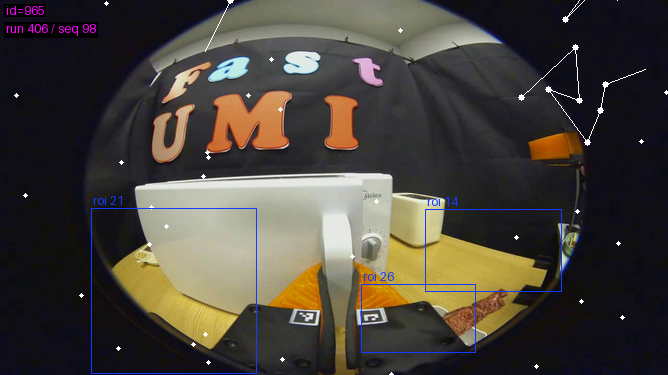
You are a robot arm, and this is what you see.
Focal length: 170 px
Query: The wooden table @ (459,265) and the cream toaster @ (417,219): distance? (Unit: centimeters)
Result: 19.2
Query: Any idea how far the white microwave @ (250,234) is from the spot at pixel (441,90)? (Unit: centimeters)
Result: 117.6
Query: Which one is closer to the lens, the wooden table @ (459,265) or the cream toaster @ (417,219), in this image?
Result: wooden table
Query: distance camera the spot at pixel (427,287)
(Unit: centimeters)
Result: 22.1
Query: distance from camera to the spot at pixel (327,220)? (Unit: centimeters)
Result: 12.5
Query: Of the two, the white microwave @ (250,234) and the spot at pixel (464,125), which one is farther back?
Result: spot at pixel (464,125)
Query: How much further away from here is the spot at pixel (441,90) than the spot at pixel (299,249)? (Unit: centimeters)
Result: 55.3
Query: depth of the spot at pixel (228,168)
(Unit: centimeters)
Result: 61.9
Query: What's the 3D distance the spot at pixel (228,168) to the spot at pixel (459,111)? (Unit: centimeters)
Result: 130.8
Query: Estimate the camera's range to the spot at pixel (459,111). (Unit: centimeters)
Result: 69.4
